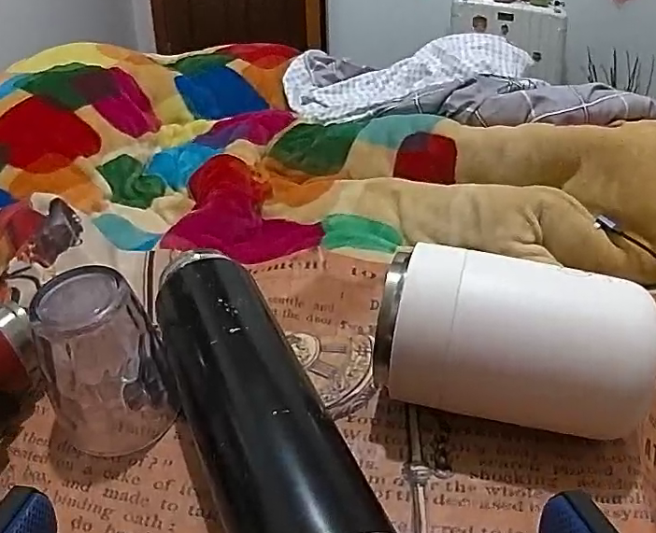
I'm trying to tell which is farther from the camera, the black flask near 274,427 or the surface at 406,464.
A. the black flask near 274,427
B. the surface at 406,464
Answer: B.
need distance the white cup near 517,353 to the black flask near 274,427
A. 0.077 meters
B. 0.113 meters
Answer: B.
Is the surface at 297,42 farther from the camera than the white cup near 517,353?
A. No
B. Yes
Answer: B.
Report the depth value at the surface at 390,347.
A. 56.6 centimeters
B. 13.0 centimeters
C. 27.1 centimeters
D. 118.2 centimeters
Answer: C.
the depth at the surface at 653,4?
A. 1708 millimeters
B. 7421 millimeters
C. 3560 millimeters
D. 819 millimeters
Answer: A.
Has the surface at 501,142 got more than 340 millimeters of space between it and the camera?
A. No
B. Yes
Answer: B.
